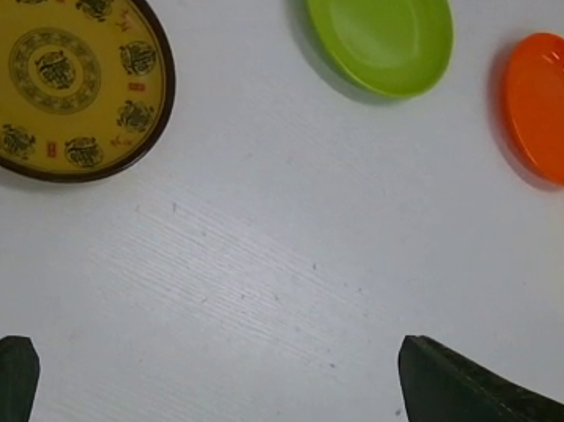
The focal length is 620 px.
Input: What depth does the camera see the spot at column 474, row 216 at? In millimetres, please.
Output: around 546 millimetres
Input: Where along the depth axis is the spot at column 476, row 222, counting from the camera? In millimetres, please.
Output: around 546 millimetres
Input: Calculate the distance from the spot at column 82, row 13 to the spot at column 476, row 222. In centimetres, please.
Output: around 35.6 centimetres
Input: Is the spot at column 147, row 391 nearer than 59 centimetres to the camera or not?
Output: yes
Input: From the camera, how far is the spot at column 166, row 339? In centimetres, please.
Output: around 38.1 centimetres
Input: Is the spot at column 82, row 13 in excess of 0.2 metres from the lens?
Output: yes
